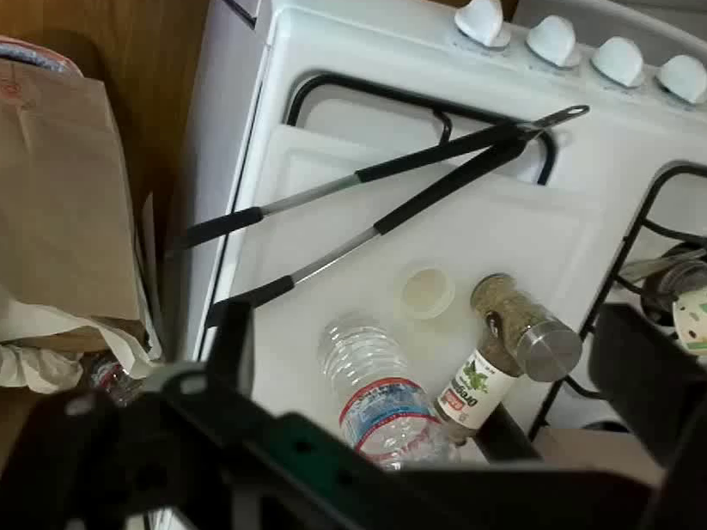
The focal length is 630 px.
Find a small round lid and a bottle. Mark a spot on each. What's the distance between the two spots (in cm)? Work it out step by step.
Small round lid: at (551, 345), depth ≈ 43.6 cm
Bottle: at (390, 425), depth ≈ 37.6 cm
Difference in the image plane ≈ 12.6 cm
Depth difference = 43.6 − 37.6 = 6.0 cm
Total distance = √(difference in the image plane² + depth difference²) = √(12.6² + 6.0²) = 14.0 cm
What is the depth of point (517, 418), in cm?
63.4
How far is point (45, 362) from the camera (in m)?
0.722
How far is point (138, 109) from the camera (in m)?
1.260
